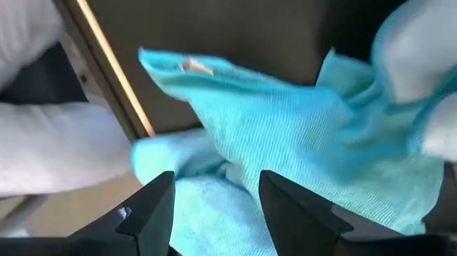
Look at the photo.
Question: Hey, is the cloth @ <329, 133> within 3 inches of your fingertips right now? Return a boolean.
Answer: False

